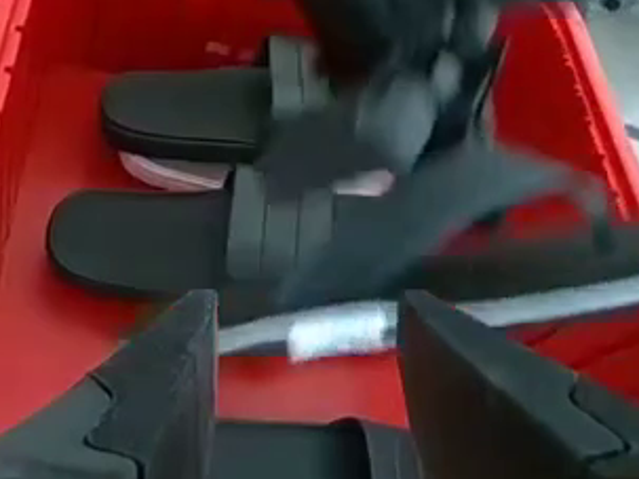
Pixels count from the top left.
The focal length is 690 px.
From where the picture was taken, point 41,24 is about 46.2 cm away.
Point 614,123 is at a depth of 50.8 cm.
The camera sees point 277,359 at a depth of 53.3 cm.
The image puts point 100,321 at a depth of 48.8 cm.
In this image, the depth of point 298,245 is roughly 46.5 cm.
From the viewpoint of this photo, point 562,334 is 50.8 cm away.
